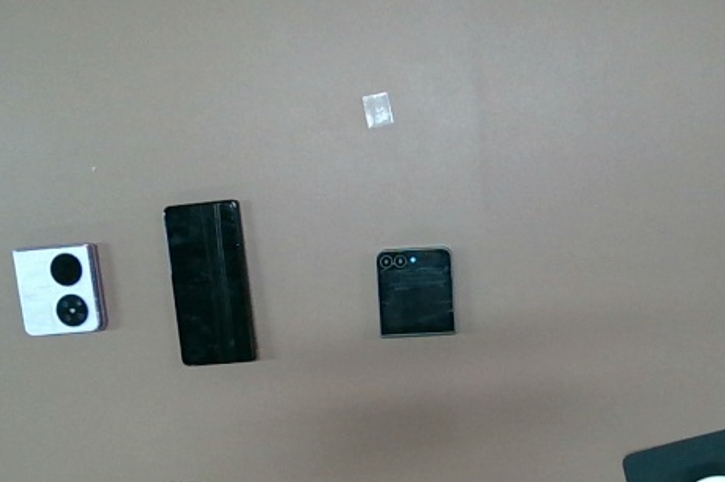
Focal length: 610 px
Prompt: How much distance separates the camera from the small black phone at (216, 333)?
Response: 59.0 cm

Prompt: narrower than 3 cm, the small black phone at (216, 333)? (Y/N)
Response: N

